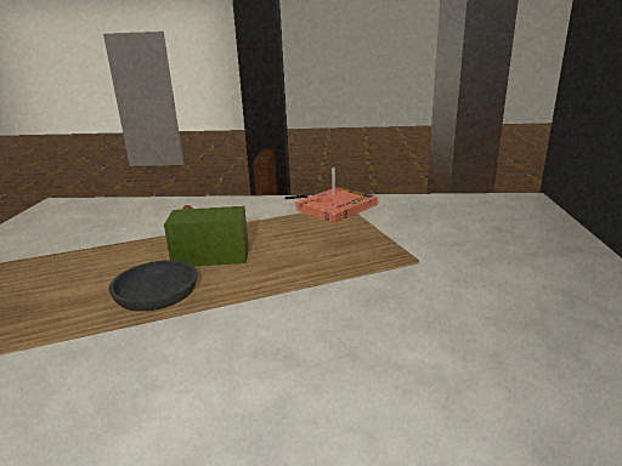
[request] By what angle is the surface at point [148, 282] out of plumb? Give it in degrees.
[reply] roughly 89 degrees
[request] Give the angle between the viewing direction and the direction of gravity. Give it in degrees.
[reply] roughly 66 degrees
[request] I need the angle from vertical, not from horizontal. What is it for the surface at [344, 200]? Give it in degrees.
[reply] roughly 90 degrees
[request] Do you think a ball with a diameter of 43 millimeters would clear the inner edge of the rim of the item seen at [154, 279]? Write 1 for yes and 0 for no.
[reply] 1
